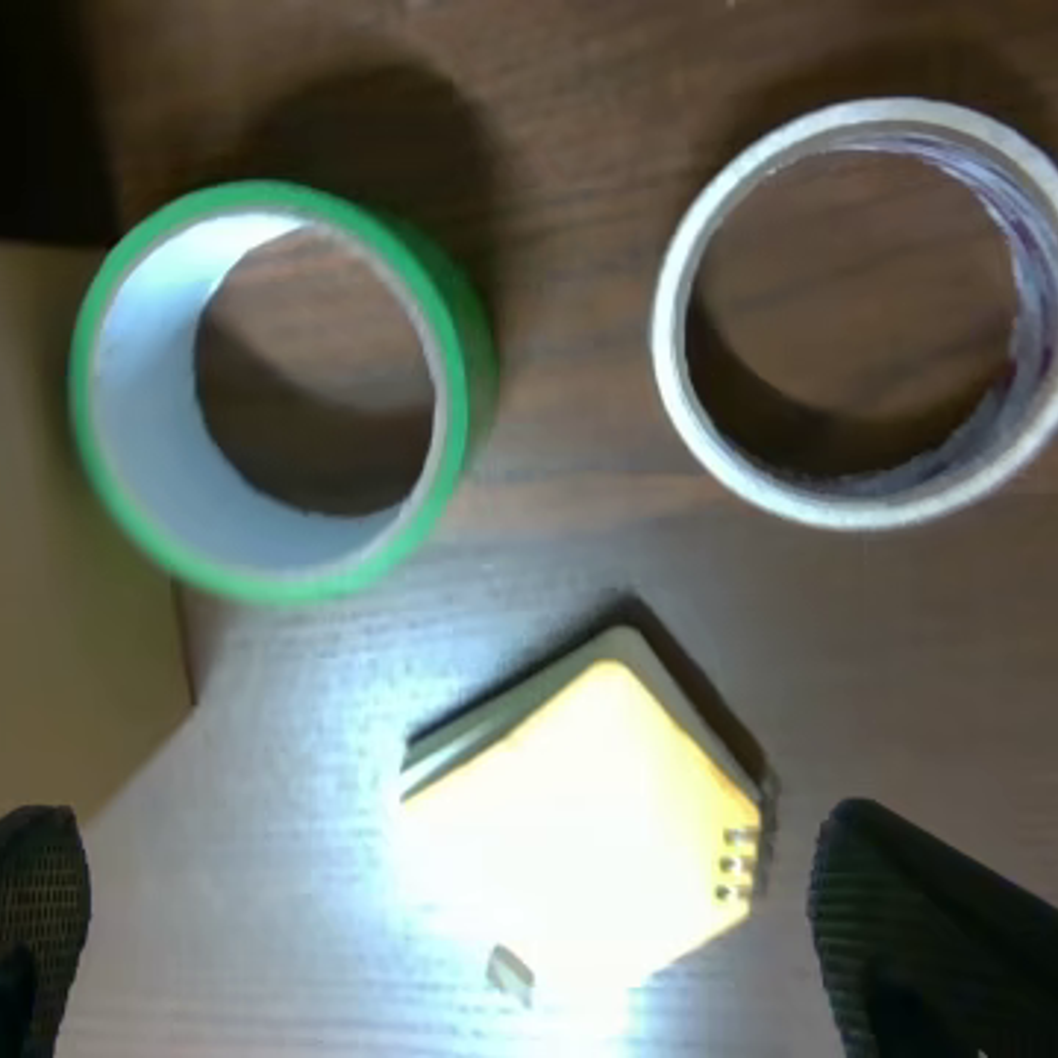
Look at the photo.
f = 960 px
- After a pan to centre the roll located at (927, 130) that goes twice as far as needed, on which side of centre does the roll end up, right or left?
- left
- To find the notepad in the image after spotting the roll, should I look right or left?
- left
